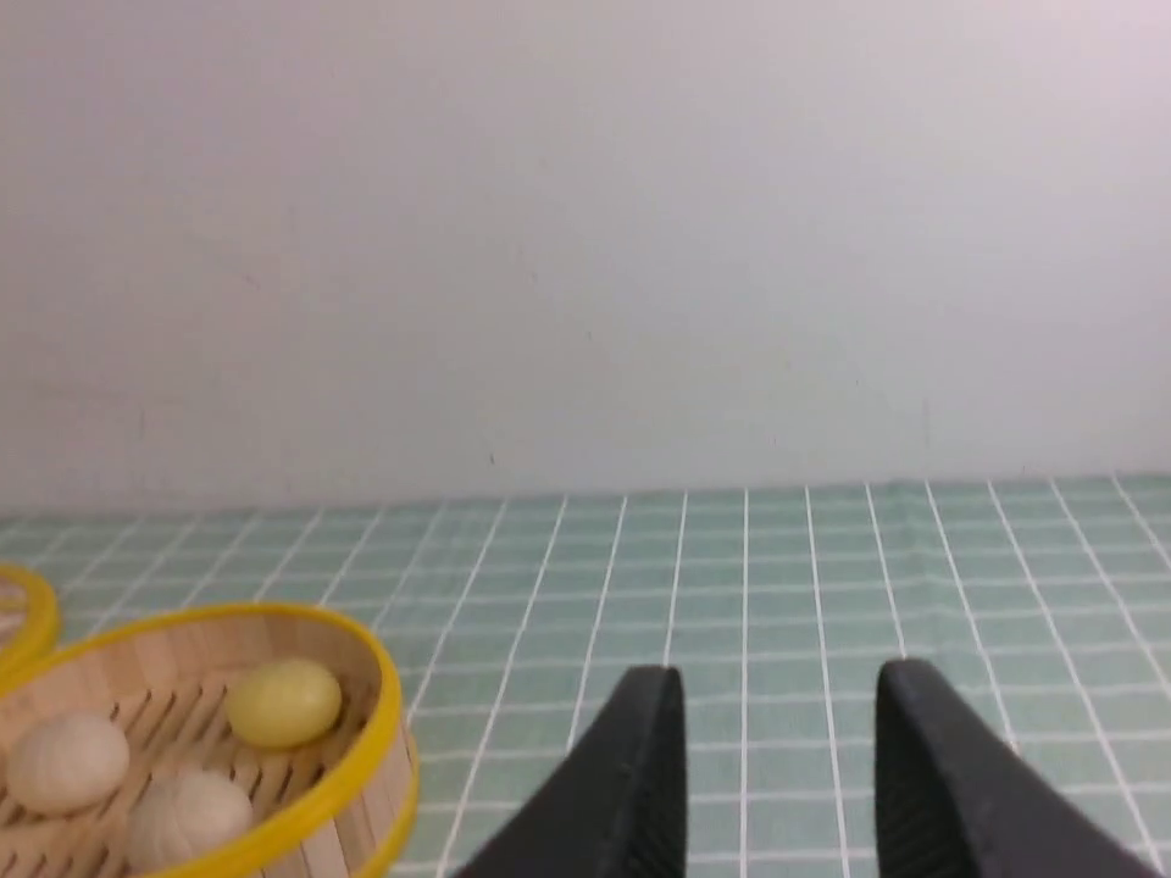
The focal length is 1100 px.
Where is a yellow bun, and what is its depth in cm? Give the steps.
Pixel: (284, 696)
Endpoints: (226, 703), (340, 703)
Apparent size = 340 − 226 = 114 px
Real size ≈ 5.5 cm
Depth = focal length × real size ÷ apparent size = 1100 × 5.5 ÷ 114 = 53.1 cm
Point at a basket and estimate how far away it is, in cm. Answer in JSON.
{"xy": [333, 788], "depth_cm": 48.8}
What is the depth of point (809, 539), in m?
0.79
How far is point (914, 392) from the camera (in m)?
0.83
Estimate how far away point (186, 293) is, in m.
0.80
